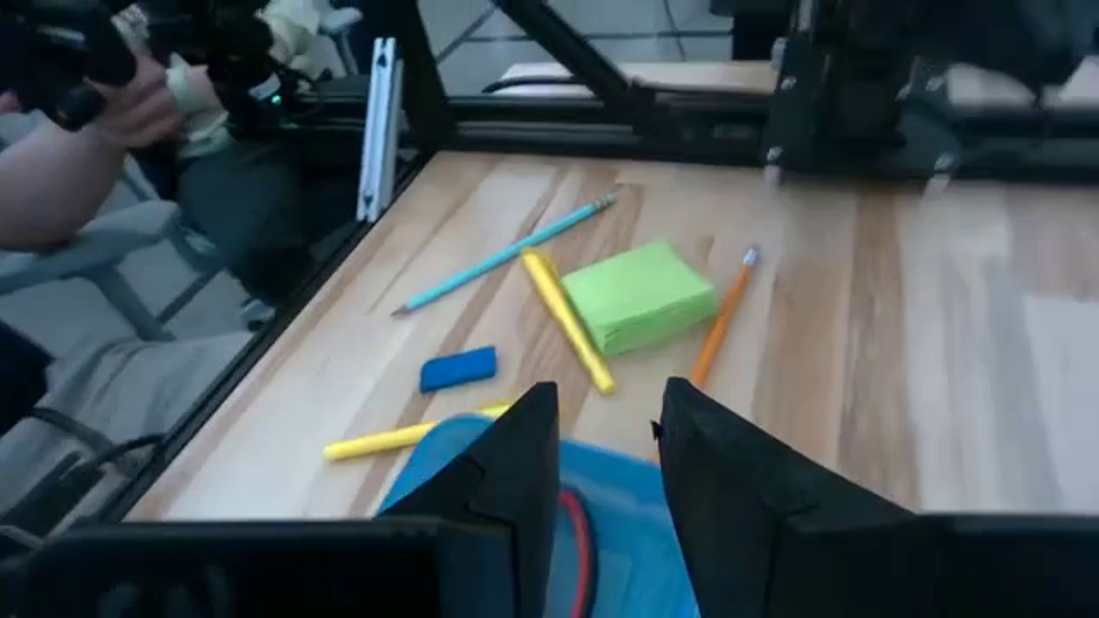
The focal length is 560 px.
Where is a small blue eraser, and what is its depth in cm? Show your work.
Position in the image: (459, 368)
Edge pixels: (420, 377), (497, 360)
Size in pixels = sqrt((497 - 420)**2 + (377 - 360)**2) = 79 px
True size ~ 5.1 cm
Distance from the camera = focal length * true size / size in pixels = 560 * 5.1 / 79 = 36.2 cm
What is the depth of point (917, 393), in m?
0.294
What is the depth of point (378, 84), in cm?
47.3
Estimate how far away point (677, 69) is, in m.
0.612
